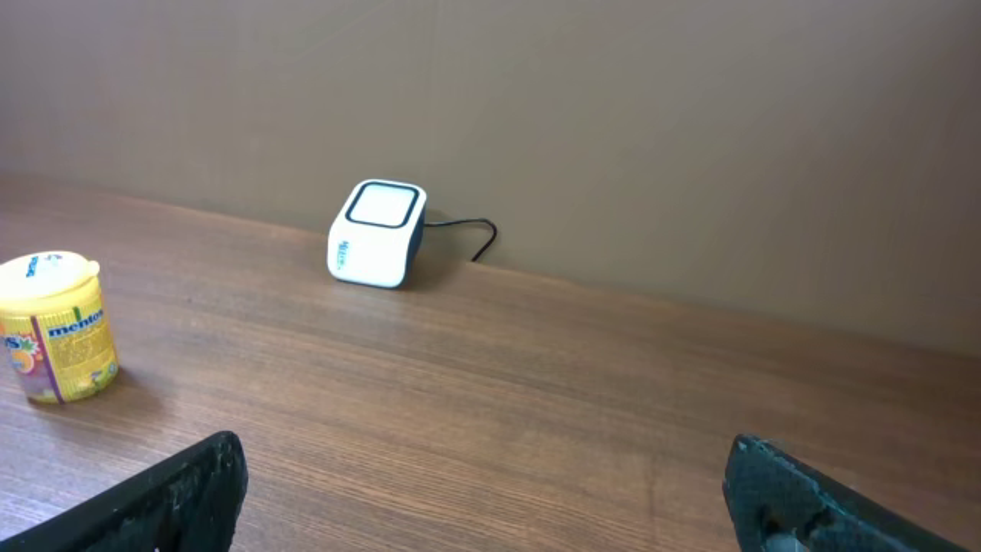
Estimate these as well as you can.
[INFO] required lateral move for the can: Left
[INFO] the can offset from the gripper tips along pointing direction: 20 cm
